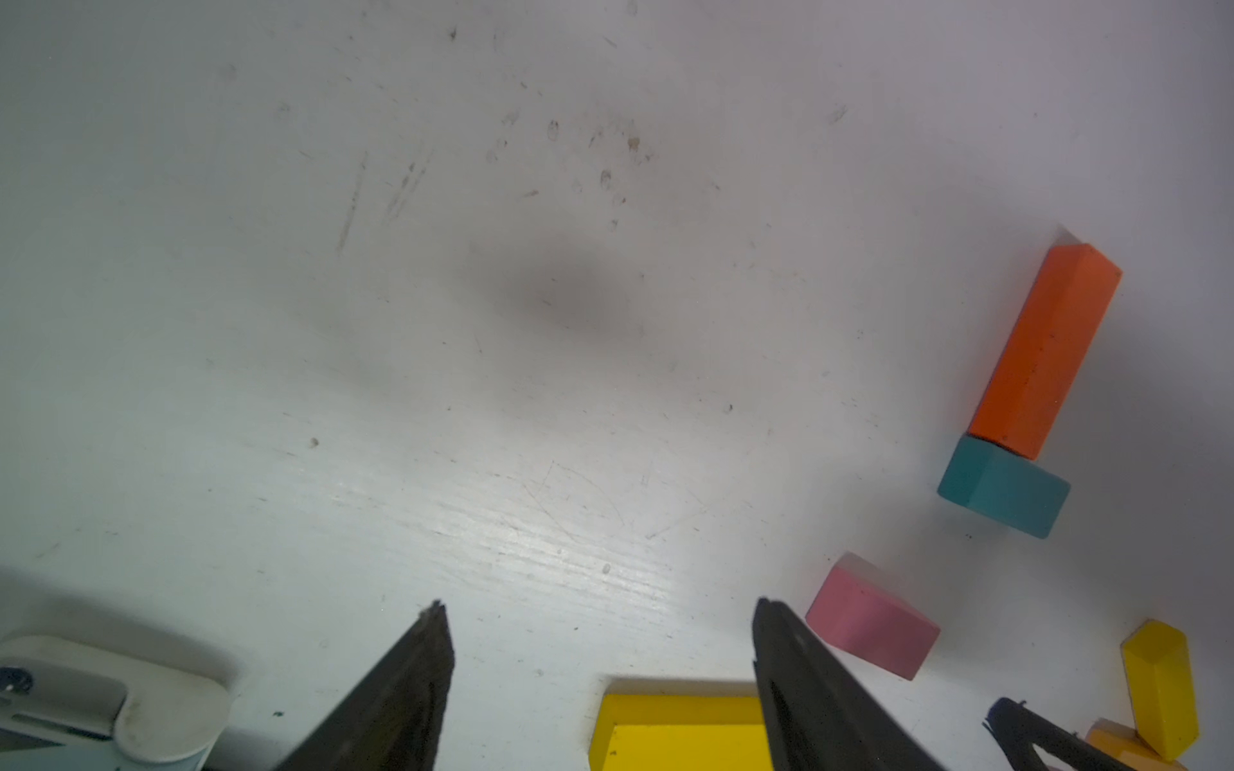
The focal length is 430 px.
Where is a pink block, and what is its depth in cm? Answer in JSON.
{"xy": [858, 617], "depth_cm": 19.0}
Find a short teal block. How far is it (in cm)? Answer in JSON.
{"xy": [996, 483], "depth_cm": 19.5}
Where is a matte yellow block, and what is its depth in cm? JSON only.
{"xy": [653, 732], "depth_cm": 17.2}
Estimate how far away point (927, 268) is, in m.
0.183
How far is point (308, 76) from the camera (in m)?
0.122
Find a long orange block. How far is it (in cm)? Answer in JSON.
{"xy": [1077, 279], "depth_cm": 18.8}
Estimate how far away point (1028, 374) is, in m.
0.192
